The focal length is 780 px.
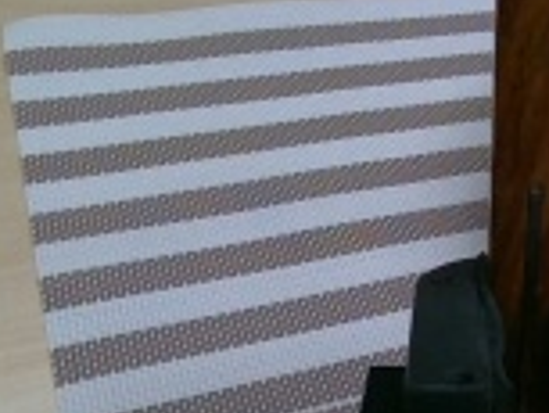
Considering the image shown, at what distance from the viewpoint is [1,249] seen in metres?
0.24

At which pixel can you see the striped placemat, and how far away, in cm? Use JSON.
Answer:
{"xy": [238, 184], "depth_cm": 25.1}

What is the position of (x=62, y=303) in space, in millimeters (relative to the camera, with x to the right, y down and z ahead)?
(-55, 27, 224)

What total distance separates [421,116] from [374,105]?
17mm

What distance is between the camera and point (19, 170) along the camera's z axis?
10.02 inches

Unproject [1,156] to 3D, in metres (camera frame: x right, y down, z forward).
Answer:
(-0.078, -0.014, 0.258)

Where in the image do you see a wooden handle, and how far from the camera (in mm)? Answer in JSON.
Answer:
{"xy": [543, 131], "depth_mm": 82}

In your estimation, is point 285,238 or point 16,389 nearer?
point 16,389

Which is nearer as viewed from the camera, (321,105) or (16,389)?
(16,389)

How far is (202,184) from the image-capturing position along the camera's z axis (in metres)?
0.25

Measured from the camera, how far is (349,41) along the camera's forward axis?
11.62 inches

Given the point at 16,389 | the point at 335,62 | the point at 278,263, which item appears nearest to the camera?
the point at 16,389

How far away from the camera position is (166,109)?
0.888 ft

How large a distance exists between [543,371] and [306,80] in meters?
0.20

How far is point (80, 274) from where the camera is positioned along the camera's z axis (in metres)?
0.23

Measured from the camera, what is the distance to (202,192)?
0.25 meters

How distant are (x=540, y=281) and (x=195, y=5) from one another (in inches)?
9.42

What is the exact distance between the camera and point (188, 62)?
285mm

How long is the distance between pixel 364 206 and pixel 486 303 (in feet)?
0.52
